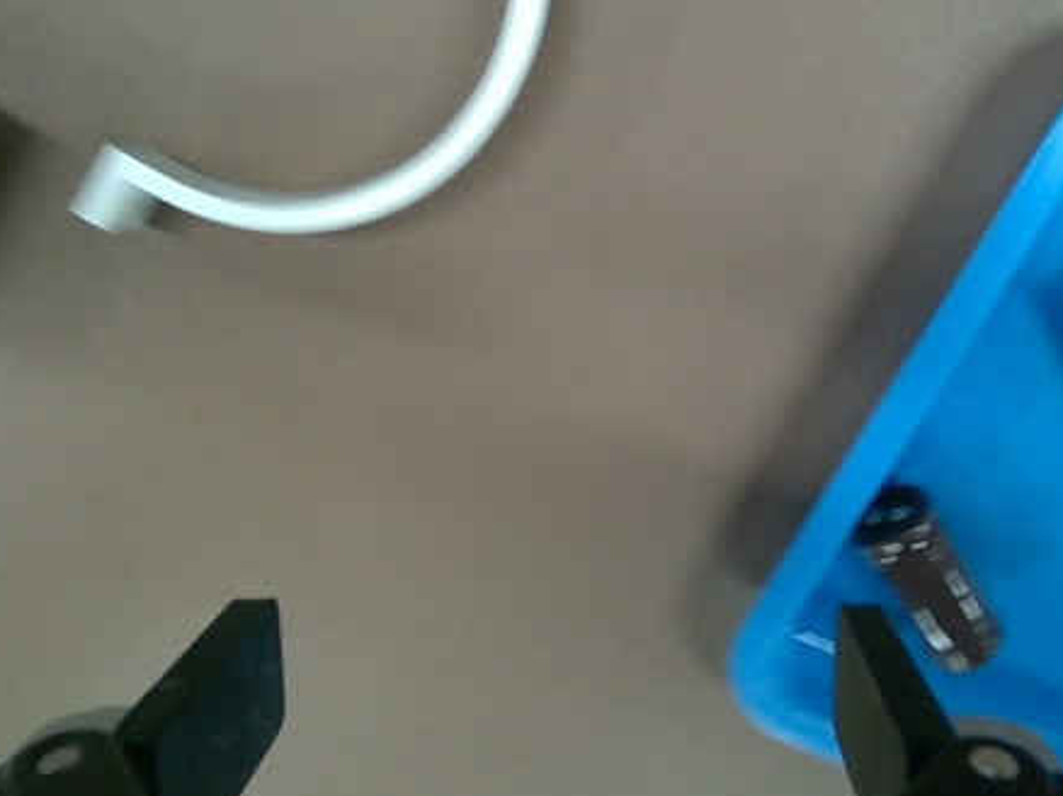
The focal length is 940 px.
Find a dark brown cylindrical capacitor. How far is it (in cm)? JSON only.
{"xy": [904, 537], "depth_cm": 31.0}
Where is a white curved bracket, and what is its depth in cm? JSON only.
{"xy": [120, 190], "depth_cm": 27.8}
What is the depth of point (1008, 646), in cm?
35.2
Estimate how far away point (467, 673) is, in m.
0.362
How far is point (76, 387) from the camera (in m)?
0.326
